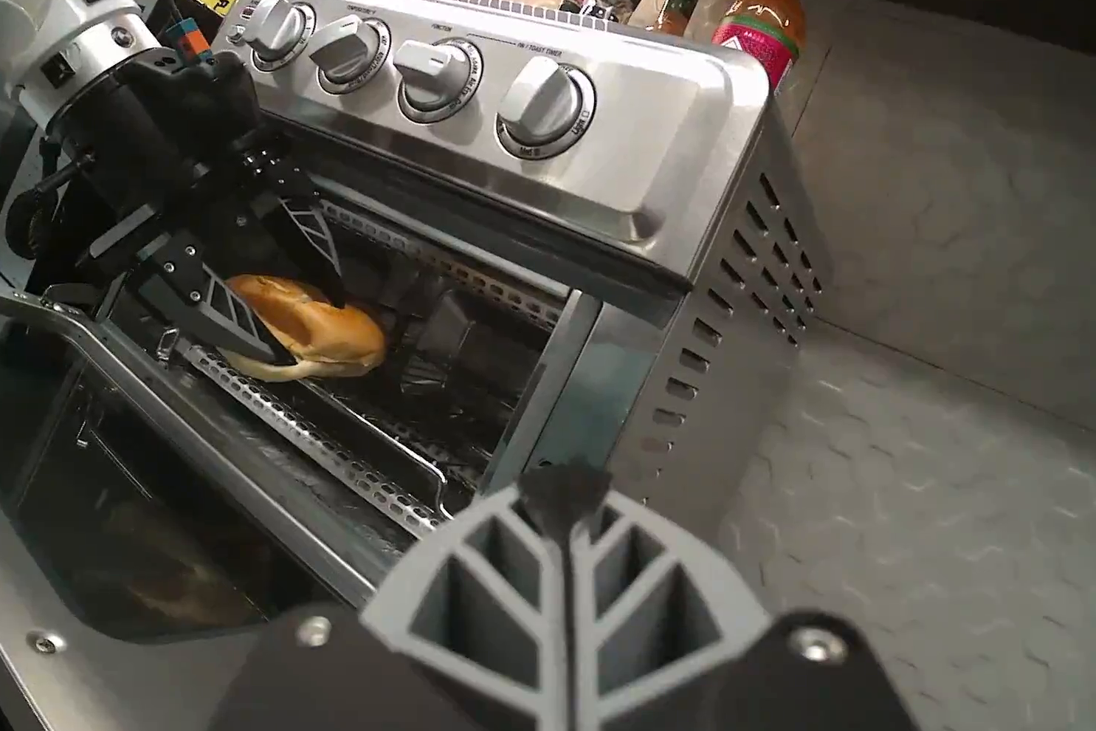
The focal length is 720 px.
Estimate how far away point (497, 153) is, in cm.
33.9
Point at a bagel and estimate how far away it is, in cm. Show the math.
Position in the image: (311, 330)
Endpoints: (306, 286), (306, 378)
Size in pixels = 378 - 286 = 92 px
True size ~ 5.2 cm
Distance = focal length * true size / size in pixels = 720 * 5.2 / 92 = 40.7 cm
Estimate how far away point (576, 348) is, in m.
0.319
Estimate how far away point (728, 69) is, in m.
0.308
